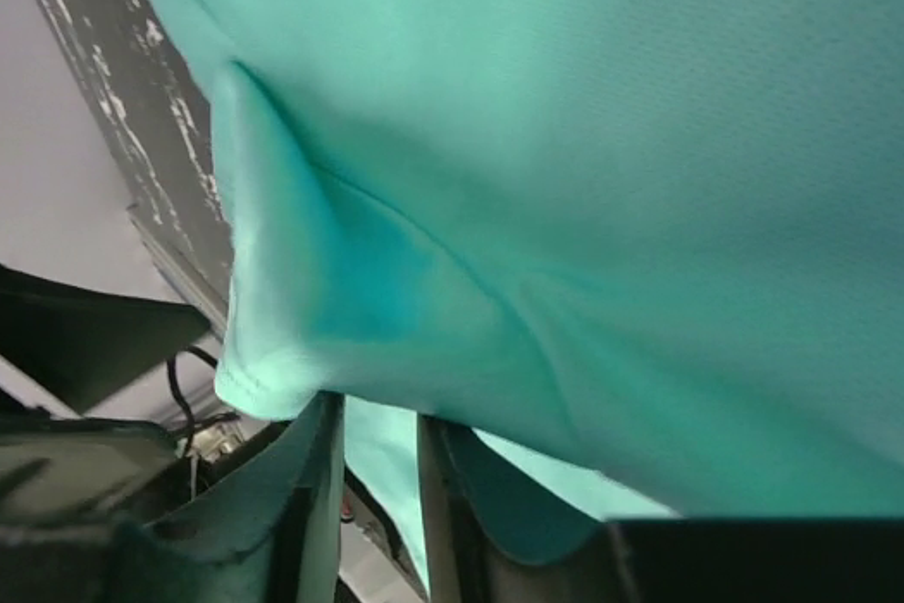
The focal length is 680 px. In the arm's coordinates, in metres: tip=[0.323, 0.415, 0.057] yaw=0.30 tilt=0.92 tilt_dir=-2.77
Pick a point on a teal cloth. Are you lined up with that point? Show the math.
Teal cloth: pixel (574, 174)
Going straight down, the gripper lands at: (398, 385)
Offset right in the picture: about 0.007 m
Offset up in the picture: about 0.047 m
Picture right, in the arm's axes = (cos(yaw), sin(yaw)) = (cos(0.30), sin(0.30)) = (0.955, 0.296)
Picture up, in the arm's axes = (-sin(yaw), cos(yaw)) = (-0.296, 0.955)
Move = offset right * picture right + offset up * picture up = 0.007 * (0.955, 0.296) + 0.047 * (-0.296, 0.955) = (-0.007, 0.047) m
Goal = tip + move = (0.323, 0.415) + (-0.007, 0.047) = (0.316, 0.462) m
Length of the move = sqrt((-0.007)^2 + 0.047^2) = 0.048 m
Lined up (within 0.02 m)? 0.048 >= 0.02, so no
